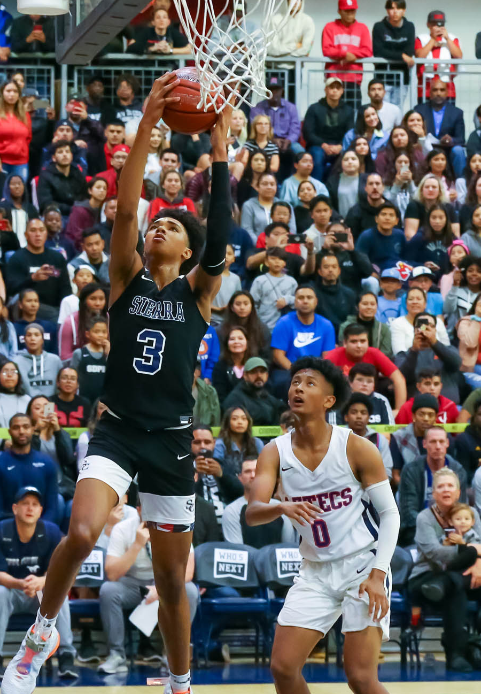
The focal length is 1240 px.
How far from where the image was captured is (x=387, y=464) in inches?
409

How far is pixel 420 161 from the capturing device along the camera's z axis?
1468 centimetres

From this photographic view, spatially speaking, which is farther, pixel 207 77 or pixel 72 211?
pixel 72 211

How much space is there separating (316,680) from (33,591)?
88.9 inches

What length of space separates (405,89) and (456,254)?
157 inches

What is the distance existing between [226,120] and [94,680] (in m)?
5.28

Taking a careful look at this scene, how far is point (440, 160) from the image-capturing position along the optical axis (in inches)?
566

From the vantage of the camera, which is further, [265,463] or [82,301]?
[82,301]

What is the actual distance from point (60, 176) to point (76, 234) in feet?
2.66

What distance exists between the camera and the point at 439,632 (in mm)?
11194

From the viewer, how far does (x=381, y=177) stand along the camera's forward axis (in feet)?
47.0

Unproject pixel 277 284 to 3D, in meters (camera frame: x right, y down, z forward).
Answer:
(0.36, -0.61, 12.14)

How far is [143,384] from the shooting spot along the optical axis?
531cm

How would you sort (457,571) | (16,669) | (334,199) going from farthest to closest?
(334,199) → (457,571) → (16,669)

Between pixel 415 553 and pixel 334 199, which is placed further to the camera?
pixel 334 199

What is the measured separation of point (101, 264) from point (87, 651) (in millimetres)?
3978

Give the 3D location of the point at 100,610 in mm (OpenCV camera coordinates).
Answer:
(-1093, 2050, 9577)

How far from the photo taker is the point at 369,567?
19.0 ft

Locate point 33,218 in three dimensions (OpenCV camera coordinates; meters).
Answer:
(-2.11, -1.30, 12.62)

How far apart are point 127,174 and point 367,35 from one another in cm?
1189

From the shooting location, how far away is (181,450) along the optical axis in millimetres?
5399

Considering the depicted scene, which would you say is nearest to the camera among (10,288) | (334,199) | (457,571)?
(457,571)

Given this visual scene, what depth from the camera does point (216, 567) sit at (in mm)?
9757
